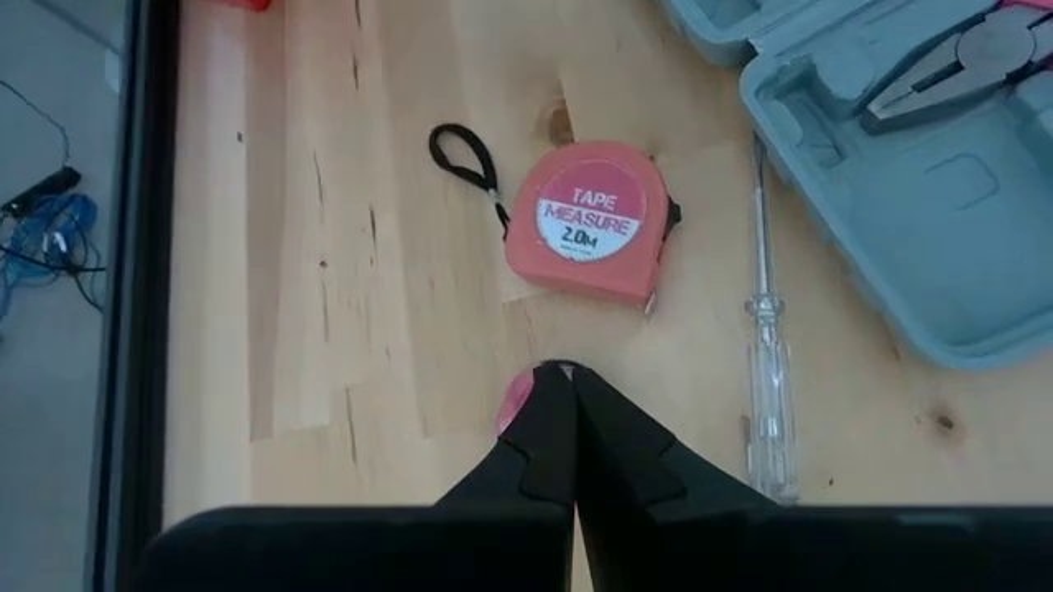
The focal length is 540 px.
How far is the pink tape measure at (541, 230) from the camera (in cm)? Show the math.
True size ≈ 5.3 cm
Edge pixels: (529, 278), (563, 148)
Apparent size = sqrt((563 - 529)^2 + (278 - 148)^2) = 134 px
Depth = focal length * true size / apparent size = 540 * 5.3 / 134 = 21.4 cm
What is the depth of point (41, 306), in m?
1.58
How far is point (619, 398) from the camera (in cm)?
8.8
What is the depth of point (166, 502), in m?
0.25
